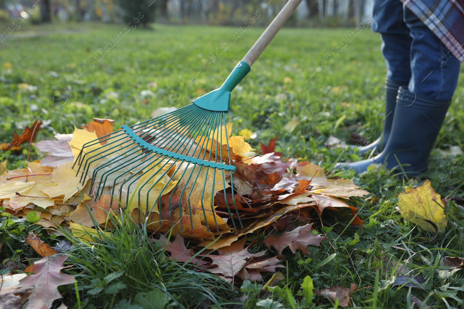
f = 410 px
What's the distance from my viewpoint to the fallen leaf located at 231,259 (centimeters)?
About 76.7 cm
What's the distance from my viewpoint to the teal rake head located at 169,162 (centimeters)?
About 90.4 cm
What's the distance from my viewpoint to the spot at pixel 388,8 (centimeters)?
About 113.0 cm
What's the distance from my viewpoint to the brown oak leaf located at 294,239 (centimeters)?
About 80.3 cm
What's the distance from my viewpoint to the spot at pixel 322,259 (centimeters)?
About 80.0 cm
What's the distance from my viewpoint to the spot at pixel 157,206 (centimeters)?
About 82.0 cm
